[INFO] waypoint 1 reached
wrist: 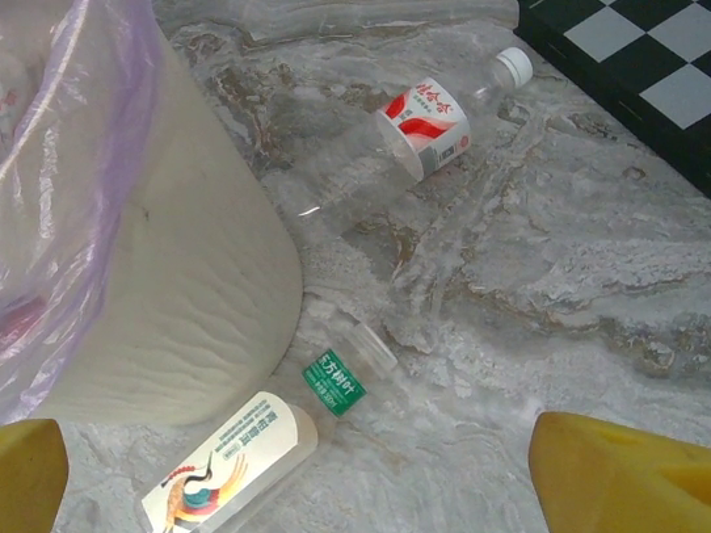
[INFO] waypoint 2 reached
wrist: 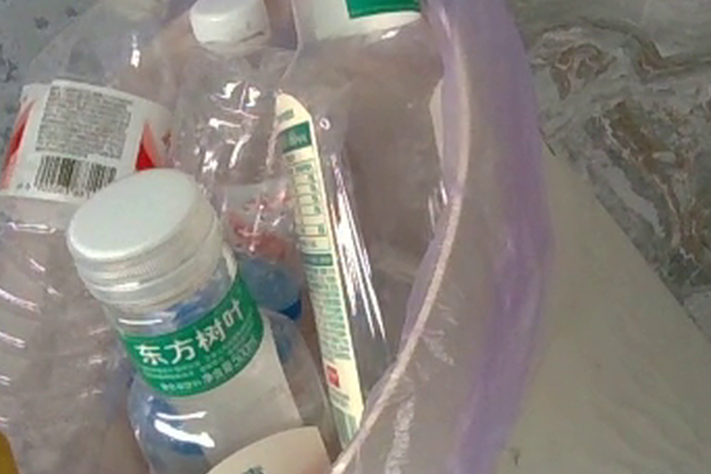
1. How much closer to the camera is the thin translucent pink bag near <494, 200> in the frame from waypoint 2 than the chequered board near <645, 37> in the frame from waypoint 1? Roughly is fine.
0.17m
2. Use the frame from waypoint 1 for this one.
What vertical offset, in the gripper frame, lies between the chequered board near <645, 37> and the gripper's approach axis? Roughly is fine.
up by 0.05m
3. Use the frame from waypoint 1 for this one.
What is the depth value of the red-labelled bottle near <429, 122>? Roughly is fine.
0.39m
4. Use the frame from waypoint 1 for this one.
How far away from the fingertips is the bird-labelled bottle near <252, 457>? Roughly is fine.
0.26m
